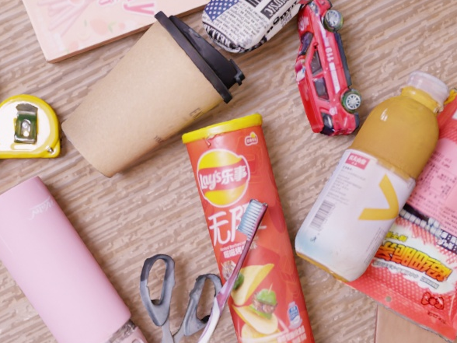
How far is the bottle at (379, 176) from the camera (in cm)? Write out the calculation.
Edges: (434, 76), (322, 268)
Physical span across the line of sight ≈ 19.3 cm
Span in pixels = √((434 - 322)² + (268 - 76)²) = 222 px
Focal length ≈ 710 px
Distance from the camera = focal length · physical span / span in pixels = 710 · 19.3 / 222 = 61.7 cm
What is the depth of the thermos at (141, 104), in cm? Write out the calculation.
Edges: (205, 39), (93, 168)
Physical span across the line of sight ≈ 14.3 cm
Span in pixels = √((205 - 93)² + (168 - 39)²) = 171 px
Distance from the camera = focal length · physical span / span in pixels = 710 · 14.3 / 171 = 59.4 cm
